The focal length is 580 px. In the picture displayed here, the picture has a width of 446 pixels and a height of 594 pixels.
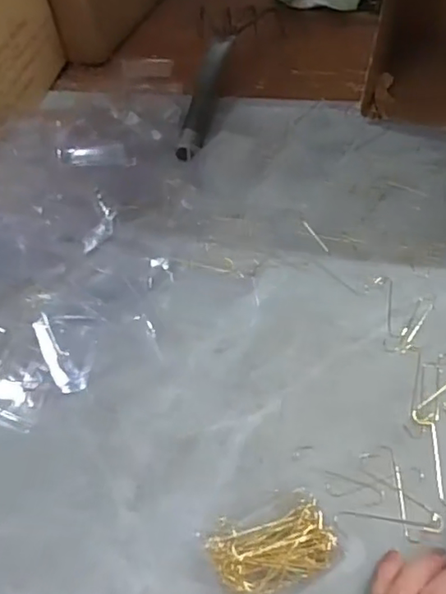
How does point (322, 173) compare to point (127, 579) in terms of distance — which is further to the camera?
point (322, 173)

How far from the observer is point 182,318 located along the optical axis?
1.610 feet

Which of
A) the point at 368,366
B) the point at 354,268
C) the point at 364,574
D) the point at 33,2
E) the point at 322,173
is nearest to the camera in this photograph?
the point at 364,574

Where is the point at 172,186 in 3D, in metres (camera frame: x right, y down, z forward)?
(-0.050, -0.112, 0.581)

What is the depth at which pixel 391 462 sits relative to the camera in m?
0.39

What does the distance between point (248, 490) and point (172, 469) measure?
0.06m

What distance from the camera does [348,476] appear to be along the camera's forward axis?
389 mm

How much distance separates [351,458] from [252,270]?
7.40 inches

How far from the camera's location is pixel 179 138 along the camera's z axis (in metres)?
0.61

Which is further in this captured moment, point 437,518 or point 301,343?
point 301,343

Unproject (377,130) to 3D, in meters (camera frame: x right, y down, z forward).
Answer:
(0.172, -0.186, 0.623)

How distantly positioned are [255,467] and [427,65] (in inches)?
20.49

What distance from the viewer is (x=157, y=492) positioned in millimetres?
405

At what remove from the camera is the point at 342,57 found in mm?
773

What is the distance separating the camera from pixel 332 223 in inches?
21.43

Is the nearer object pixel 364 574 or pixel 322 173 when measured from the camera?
pixel 364 574

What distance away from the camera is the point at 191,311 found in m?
0.50

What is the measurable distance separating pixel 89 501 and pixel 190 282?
195 millimetres

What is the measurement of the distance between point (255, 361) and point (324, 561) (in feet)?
0.49

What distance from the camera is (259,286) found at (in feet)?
1.65

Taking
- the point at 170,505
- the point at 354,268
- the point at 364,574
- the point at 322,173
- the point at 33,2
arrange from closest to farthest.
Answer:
the point at 364,574, the point at 170,505, the point at 354,268, the point at 322,173, the point at 33,2

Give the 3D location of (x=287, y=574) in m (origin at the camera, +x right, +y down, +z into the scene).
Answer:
(0.038, 0.163, 0.350)

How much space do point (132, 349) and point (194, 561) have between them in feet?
0.56
